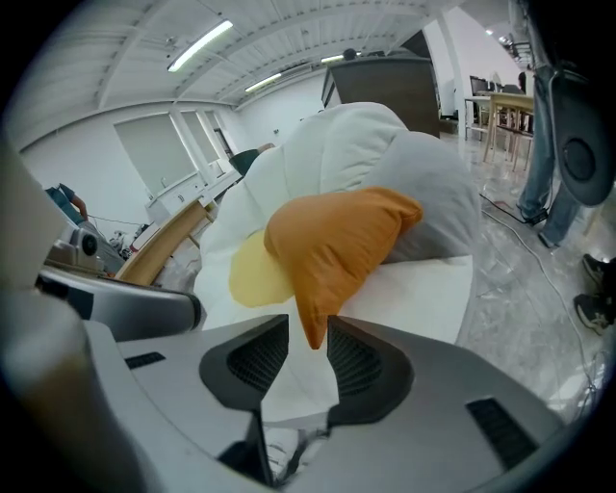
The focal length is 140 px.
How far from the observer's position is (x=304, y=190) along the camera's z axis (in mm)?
491

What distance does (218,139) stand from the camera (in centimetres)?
347.1

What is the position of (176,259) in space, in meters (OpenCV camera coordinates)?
(-1.533, 0.185, 1.370)

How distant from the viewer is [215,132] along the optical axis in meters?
3.299

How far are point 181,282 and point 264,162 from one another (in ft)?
3.976

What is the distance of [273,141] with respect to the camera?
16.203ft

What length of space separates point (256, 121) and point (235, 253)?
6.173m

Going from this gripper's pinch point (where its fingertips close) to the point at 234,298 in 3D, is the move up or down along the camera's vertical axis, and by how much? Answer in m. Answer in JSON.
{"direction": "down", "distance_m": 0.106}

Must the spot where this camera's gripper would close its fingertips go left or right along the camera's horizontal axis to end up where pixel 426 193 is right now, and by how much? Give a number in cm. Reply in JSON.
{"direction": "right", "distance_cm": 16.9}

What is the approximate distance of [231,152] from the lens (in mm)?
4012

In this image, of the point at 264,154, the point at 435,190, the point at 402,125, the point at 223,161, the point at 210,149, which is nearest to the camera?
the point at 435,190

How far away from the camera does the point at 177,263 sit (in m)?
1.278

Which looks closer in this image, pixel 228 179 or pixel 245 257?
pixel 245 257

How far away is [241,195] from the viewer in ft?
1.991

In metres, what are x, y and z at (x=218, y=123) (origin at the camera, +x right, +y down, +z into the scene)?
(-2.804, -3.839, 3.421)

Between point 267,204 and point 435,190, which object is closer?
point 435,190

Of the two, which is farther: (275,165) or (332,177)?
(275,165)

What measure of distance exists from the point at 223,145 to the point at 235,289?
5170 mm

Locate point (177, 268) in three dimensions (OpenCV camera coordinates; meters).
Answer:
(-1.333, 0.252, 1.198)

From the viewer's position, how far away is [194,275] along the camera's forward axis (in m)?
1.003

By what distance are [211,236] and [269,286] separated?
40.0 centimetres

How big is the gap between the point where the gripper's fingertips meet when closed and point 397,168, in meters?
0.255

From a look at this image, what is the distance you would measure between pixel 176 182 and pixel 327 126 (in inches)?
104.44

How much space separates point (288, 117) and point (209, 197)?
14.216 feet

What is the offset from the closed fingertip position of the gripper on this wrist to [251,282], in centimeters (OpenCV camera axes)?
(-15.1, 5.8, 28.8)

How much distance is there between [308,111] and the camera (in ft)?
13.572

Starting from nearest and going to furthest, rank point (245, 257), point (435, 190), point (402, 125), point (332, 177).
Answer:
1. point (435, 190)
2. point (402, 125)
3. point (332, 177)
4. point (245, 257)
